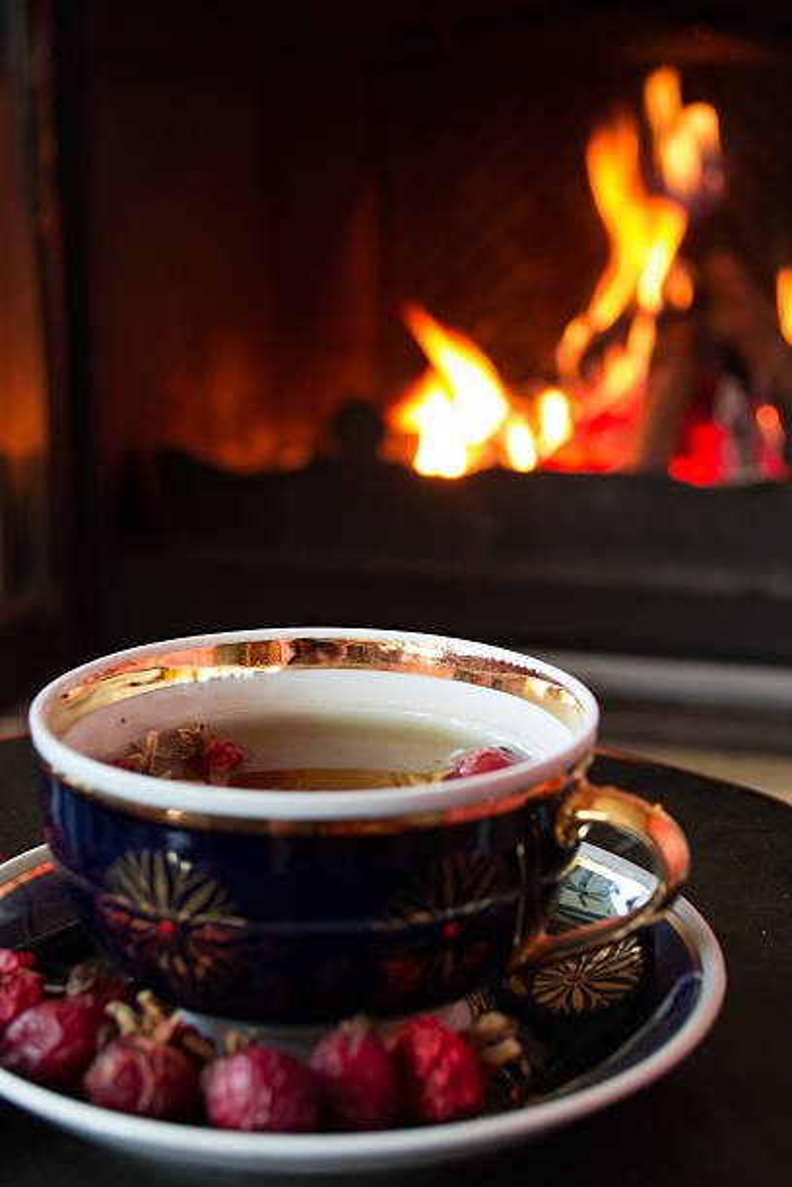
If I'm looking through this camera, how far away is the red rosehip at (144, 1079)? Use centimeters. -> 34.6 cm
What's the range from the camera to the teacup at (329, 850)? Use centimeters. -> 34.6 cm
Find the depth of the cup handle. Use centimeters. -> 36.7 cm
In this picture, how far from the camera is point (424, 947)? Use centimeters. -> 35.9 cm
